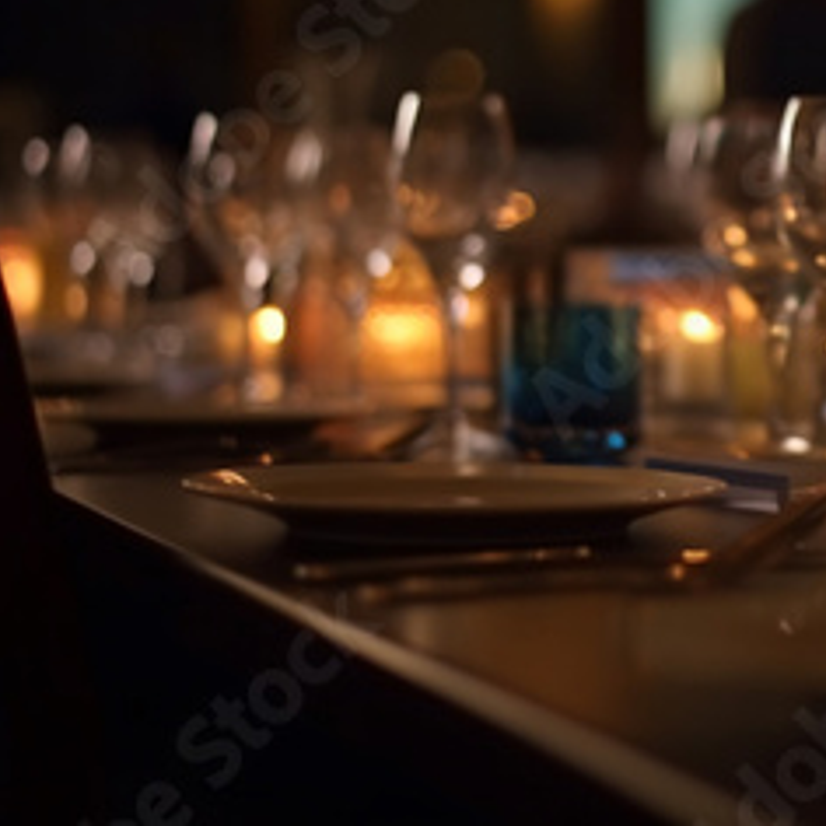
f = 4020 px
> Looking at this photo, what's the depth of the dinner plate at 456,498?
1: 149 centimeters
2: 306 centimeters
1: 149 centimeters
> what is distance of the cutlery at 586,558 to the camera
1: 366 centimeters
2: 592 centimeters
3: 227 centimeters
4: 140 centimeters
4: 140 centimeters
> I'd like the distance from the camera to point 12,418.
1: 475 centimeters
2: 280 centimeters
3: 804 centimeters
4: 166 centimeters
4: 166 centimeters
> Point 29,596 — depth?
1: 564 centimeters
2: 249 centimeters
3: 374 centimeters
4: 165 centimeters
4: 165 centimeters
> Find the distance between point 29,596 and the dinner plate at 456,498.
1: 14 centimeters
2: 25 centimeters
2: 25 centimeters
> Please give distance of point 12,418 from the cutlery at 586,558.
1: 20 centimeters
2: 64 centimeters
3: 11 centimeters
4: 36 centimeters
4: 36 centimeters
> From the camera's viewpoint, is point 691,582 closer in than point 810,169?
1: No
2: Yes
2: Yes
